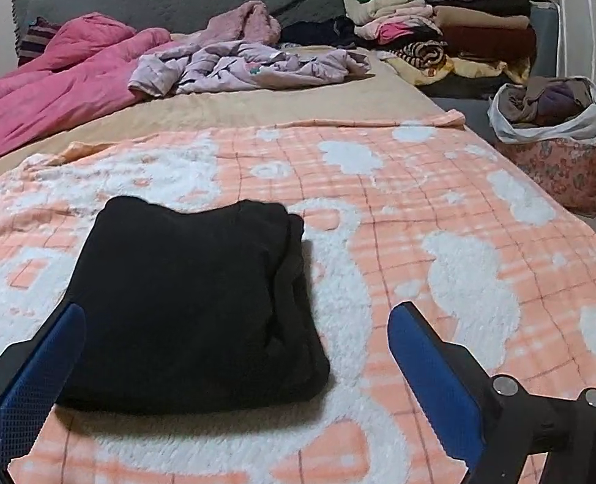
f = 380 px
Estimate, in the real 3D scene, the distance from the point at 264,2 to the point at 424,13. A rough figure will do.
872mm
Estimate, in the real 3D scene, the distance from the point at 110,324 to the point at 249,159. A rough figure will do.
396mm
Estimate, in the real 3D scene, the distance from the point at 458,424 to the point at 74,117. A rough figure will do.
1080mm
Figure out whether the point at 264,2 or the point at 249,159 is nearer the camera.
the point at 249,159
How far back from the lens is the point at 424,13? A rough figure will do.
1413mm
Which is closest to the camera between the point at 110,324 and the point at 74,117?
the point at 110,324
